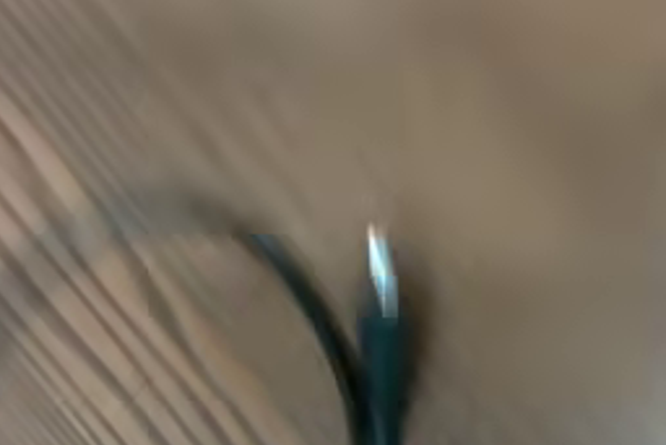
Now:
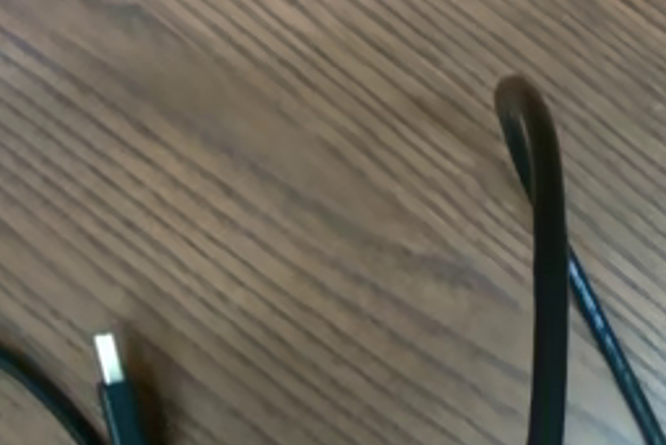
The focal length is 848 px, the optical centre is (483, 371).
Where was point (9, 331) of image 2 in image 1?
[275, 227]
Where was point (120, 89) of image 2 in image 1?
[426, 7]
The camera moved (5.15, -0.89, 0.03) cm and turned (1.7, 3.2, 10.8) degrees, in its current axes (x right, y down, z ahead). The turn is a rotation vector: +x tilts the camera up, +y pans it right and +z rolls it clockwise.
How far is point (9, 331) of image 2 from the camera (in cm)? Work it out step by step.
Match in image 1: (275, 227)
Lens distortion: small
Without the rotation = (275, 227) rotated by (-1.7, -3.2, -10.8) degrees = (204, 297)
Parallax in x = 204 - 9 = 195 px
Pixels from centre = 204 - 483 = -279 px
Depth = (focal length * move right - pixels from centre * move ahead) / parallax = (848 * 5.15 - (-279) * 0.03) / 195 = (4367.2 - (-8.37)) / 195 = 4375.57 / 195 = 22.4 cm
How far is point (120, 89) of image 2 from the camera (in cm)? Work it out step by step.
Match in image 1: (426, 7)
Lens distortion: small
Without the rotation = (426, 7) rotated by (-1.7, -3.2, -10.8) degrees = (315, 55)
Parallax in x = 315 - 120 = 195 px
Pixels from centre = 315 - 483 = -168 px
Depth = (focal length * move right - pixels from centre * move ahead) / parallax = (848 * 5.15 - (-168) * 0.03) / 195 = (4367.2 - (-5.04)) / 195 = 4372.24 / 195 = 22.4 cm
